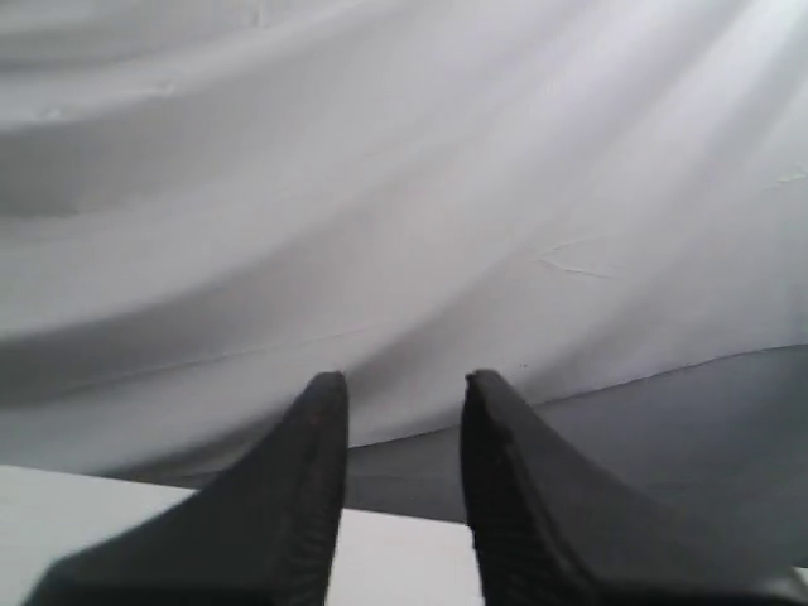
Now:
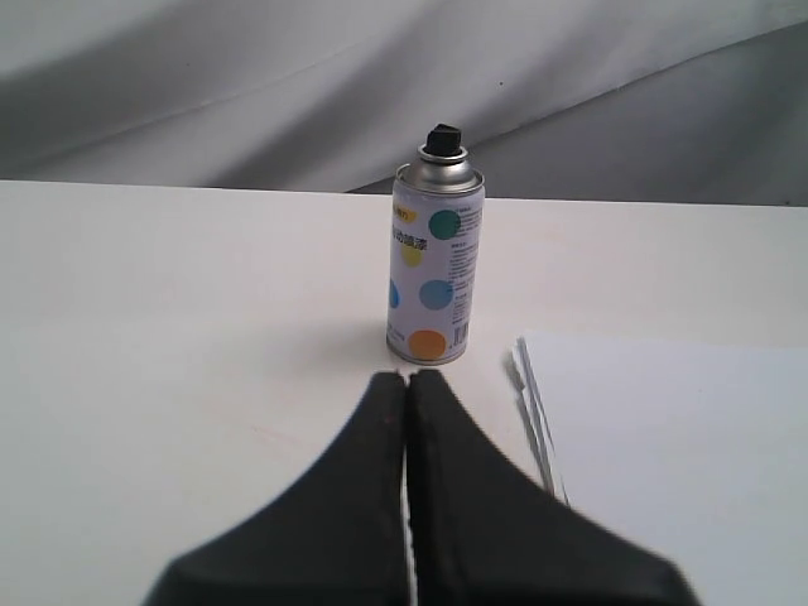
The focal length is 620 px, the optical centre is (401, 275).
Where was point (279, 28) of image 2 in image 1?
[311, 301]
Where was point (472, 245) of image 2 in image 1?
out of view
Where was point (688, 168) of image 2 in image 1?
[718, 456]
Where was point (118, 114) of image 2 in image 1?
[143, 362]
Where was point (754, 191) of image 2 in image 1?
[787, 483]
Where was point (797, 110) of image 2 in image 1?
out of view
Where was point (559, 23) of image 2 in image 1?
[587, 317]
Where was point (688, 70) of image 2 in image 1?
[719, 368]
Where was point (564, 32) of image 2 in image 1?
[592, 325]
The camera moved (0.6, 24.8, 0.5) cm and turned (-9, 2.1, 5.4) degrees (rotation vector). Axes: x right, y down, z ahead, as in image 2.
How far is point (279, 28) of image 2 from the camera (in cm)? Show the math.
Match in image 1: (311, 301)
Lens distortion: small
Corrected for the turn = (311, 301) rotated by (9, -2.1, -5.4) degrees = (285, 213)
Disparity in y = 213 − 28 = 185 px
Pixels from centre = 213 − 275 = -62 px
Depth = (focal length × move down − pixels from centre × move ahead) ÷ disparity = (620 × 24.8 − (-62) × 0.5) ÷ 185 = (15376 − (-31)) ÷ 185 = 15407 ÷ 185 = 83.3 cm
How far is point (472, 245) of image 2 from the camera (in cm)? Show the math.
Match in image 1: out of view, so can't triangulate
Depth by eye ≈ 40.2 cm
